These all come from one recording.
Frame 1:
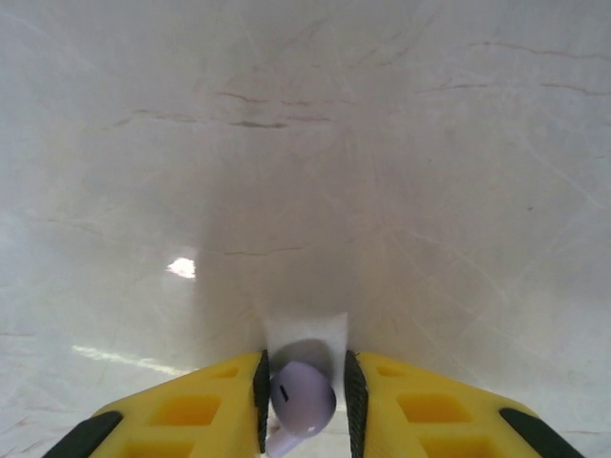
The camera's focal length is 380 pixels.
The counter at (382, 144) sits 7 cm from the camera.
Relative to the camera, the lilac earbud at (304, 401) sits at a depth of 8 cm.
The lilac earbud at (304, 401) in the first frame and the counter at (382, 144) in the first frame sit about 6 cm from each other.
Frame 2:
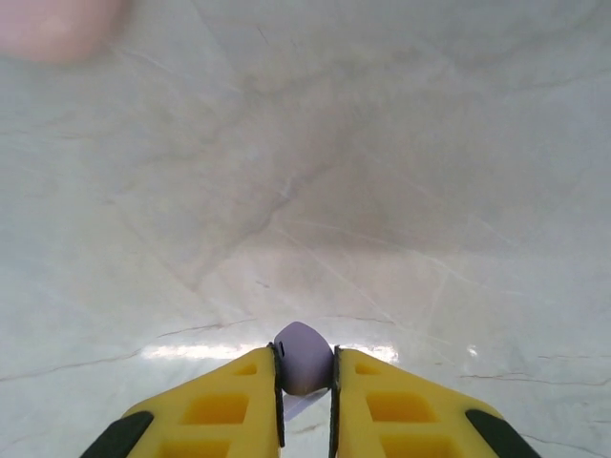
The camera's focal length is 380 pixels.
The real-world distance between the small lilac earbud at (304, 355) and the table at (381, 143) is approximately 7 cm.
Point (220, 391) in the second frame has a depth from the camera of 7 cm.
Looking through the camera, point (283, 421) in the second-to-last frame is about 9 cm away.
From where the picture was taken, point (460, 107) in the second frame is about 11 cm away.
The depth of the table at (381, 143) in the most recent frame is 12 cm.
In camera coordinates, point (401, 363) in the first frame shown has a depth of 8 cm.
